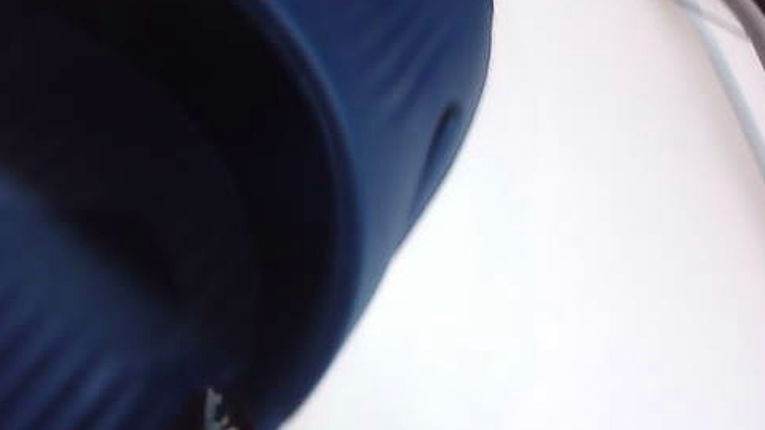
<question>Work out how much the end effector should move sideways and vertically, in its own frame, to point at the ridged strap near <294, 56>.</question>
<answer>right by 0.9cm, then up by 3.1cm</answer>
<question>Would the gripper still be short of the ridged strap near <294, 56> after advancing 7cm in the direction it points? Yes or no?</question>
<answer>no</answer>
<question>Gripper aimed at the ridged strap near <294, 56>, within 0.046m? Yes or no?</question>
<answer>yes</answer>
